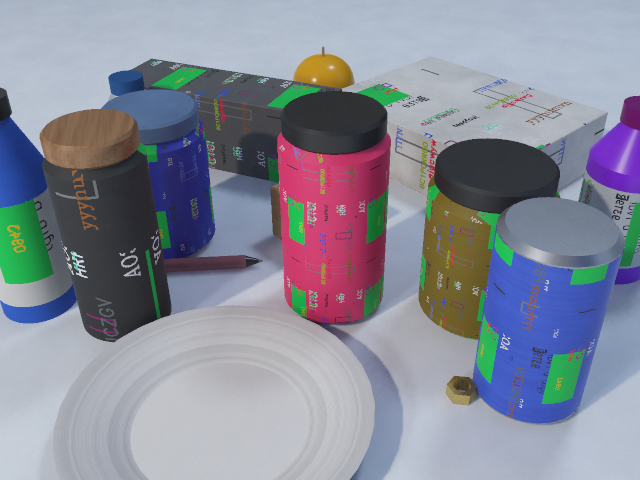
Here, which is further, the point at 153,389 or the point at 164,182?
the point at 164,182

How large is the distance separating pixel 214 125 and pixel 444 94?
0.741 ft

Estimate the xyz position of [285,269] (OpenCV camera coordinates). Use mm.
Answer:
(-24, 21, 489)

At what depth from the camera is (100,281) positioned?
443mm

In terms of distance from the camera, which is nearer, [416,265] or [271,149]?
[416,265]

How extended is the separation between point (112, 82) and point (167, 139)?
15.0cm

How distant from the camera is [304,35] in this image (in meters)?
1.03

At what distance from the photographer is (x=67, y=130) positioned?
413 mm

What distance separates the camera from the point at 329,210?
435 millimetres

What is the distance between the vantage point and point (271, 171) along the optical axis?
659 millimetres

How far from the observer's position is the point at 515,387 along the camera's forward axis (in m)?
0.40

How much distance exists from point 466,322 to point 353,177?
0.13 m

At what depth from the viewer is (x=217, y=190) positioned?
2.141 ft

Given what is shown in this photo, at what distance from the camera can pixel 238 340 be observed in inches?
18.34

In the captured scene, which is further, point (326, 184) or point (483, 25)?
point (483, 25)

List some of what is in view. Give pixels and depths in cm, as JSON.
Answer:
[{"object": "pen", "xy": [209, 263], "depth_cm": 54.2}, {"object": "plate", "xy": [218, 402], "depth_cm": 42.9}]

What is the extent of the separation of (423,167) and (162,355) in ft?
0.97

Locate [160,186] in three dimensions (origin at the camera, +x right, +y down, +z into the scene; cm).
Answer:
(-11.7, -3.9, 51.6)
